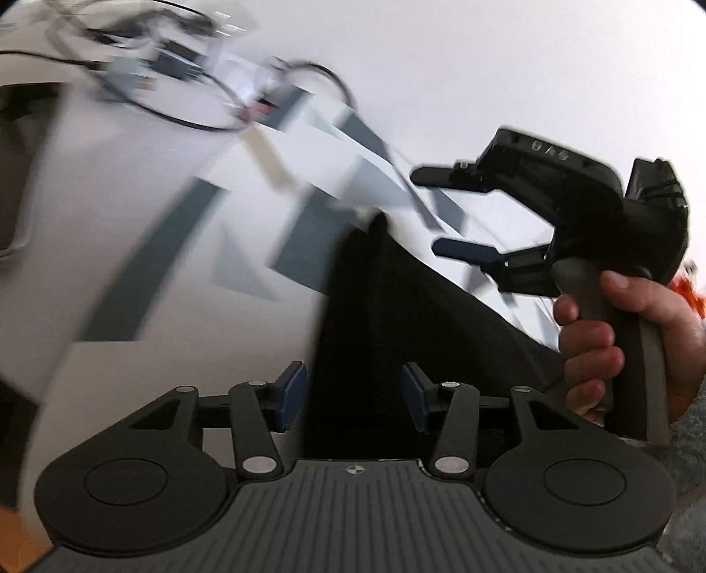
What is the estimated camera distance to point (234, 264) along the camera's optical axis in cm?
21.2

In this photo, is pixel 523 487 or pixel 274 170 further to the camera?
pixel 274 170

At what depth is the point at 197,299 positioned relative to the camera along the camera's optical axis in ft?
0.58

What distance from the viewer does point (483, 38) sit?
38.9cm

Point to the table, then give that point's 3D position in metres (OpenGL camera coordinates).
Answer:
(146, 282), at (-0.116, 0.003, -0.157)

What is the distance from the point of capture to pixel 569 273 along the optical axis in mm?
170

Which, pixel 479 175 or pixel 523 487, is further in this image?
pixel 479 175

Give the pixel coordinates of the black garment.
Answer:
(397,318)

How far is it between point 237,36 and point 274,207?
38.2cm

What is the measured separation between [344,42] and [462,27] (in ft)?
0.63

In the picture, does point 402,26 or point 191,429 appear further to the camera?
point 402,26

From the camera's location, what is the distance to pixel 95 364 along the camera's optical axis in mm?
116

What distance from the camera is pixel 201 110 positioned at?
0.27 m

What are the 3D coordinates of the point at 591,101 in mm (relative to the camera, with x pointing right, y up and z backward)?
(434, 345, -417)

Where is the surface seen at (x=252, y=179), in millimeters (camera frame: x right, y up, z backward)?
(-90, 96, -271)

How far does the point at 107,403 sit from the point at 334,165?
0.35 m

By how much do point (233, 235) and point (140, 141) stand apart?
4.25 inches

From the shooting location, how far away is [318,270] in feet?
0.87

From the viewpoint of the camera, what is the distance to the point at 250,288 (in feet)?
0.70
